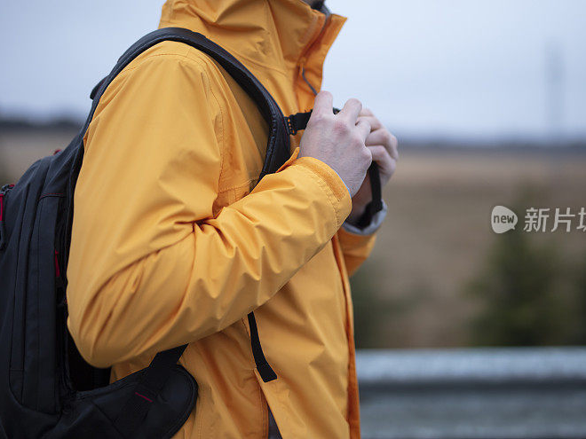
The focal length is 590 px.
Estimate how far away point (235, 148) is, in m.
0.73
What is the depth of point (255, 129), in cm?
77.7
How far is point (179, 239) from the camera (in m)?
0.64
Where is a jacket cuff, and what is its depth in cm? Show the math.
Position in the image: (325, 183)
Endpoints: (294, 151), (350, 212)
Size in pixels = √((350 - 294)² + (212 - 151)²) = 83 px
Real size ≈ 10.5 cm
Depth = focal length · real size / size in pixels = 590 · 10.5 / 83 = 74.6 cm
